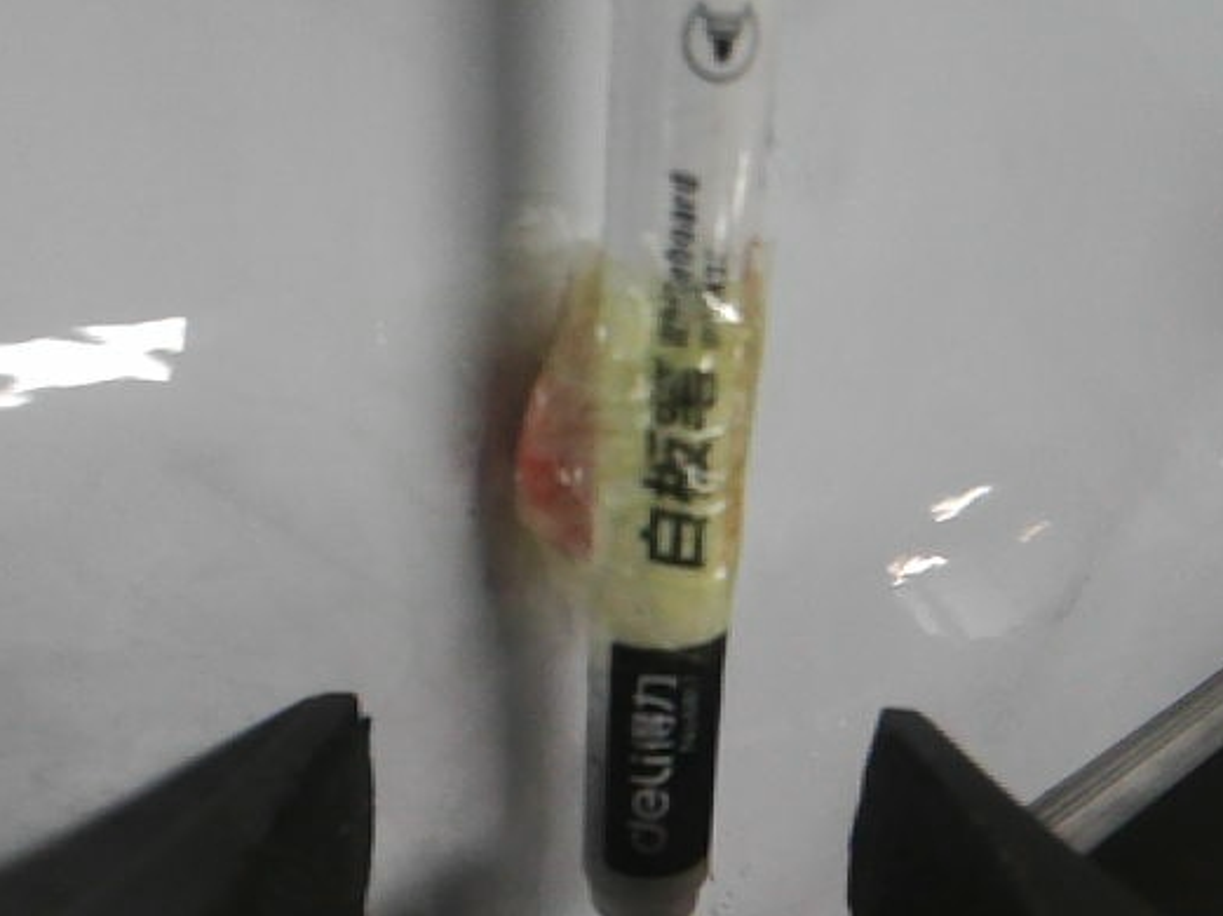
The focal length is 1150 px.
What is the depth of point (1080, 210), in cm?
19.7
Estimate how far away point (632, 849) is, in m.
0.115
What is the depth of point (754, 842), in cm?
18.6
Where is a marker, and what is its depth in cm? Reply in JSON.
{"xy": [677, 329], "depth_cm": 10.0}
